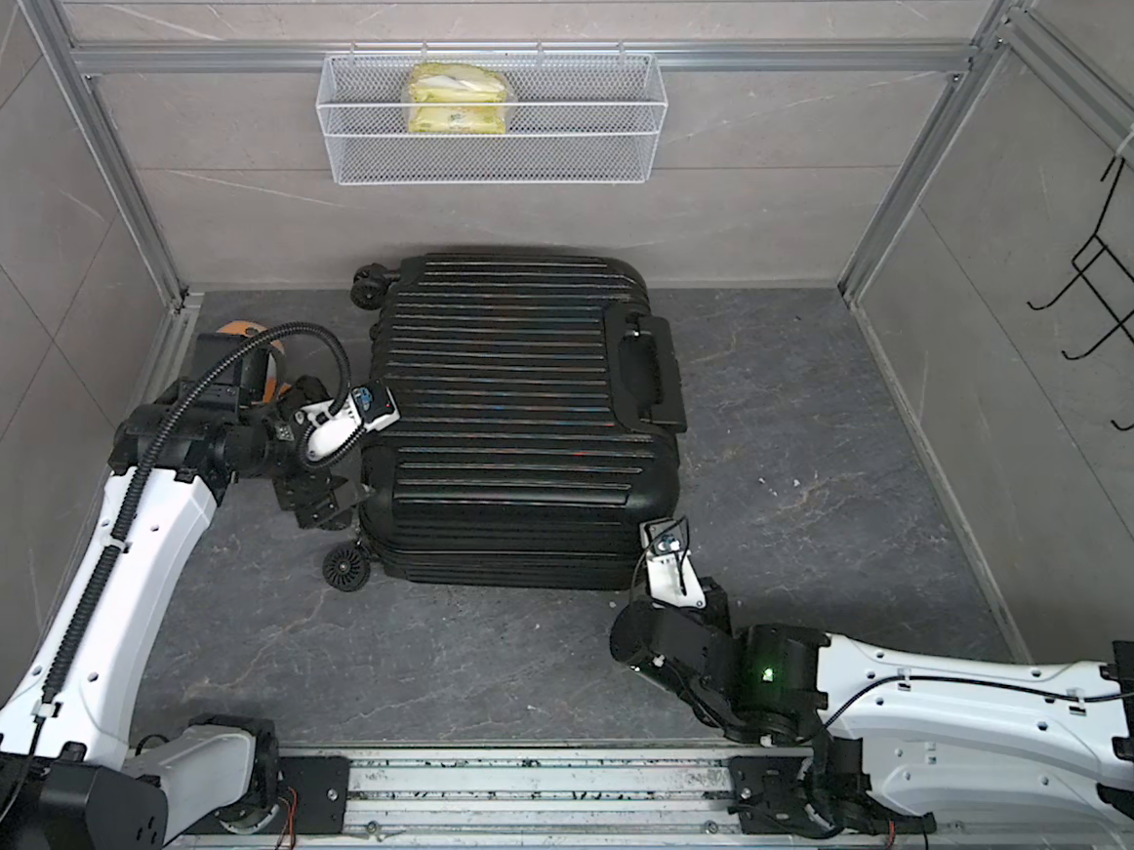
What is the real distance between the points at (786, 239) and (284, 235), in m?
0.846
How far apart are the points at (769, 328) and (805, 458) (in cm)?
25.2
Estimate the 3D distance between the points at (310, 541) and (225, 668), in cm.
17.9
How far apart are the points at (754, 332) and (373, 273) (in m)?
0.636
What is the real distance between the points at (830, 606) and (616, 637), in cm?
41.0
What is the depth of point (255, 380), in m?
0.605
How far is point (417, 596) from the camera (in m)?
0.893
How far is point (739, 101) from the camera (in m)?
0.984
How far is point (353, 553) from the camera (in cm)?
87.5
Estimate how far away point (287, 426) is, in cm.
64.3
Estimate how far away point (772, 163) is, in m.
1.075
